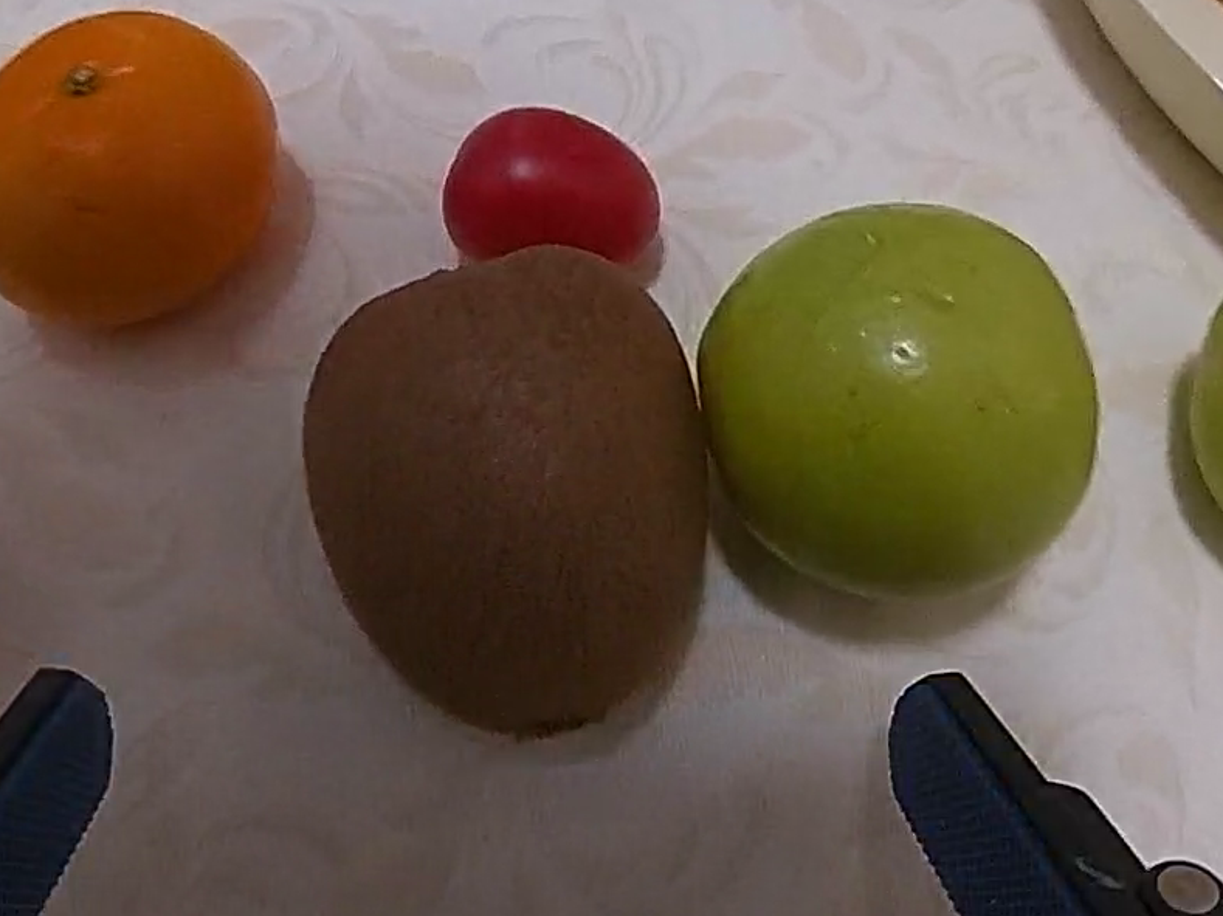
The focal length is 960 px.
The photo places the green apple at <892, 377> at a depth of 3.9 inches.
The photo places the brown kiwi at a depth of 4.2 inches.
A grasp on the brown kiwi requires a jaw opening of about 1.9 inches.
